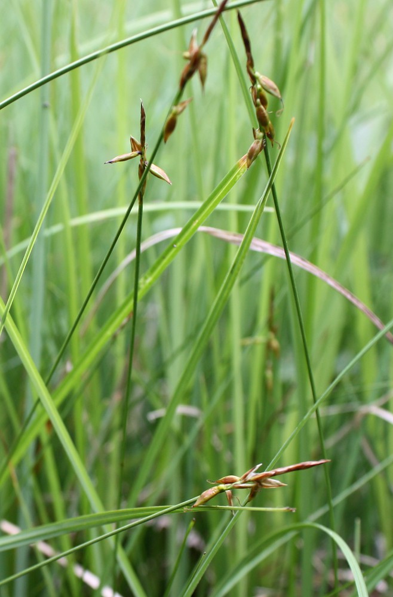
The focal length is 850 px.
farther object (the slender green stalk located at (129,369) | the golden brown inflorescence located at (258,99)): The slender green stalk.
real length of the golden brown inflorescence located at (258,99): 0.8 inches.
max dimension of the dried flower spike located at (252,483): 0.7 inches.
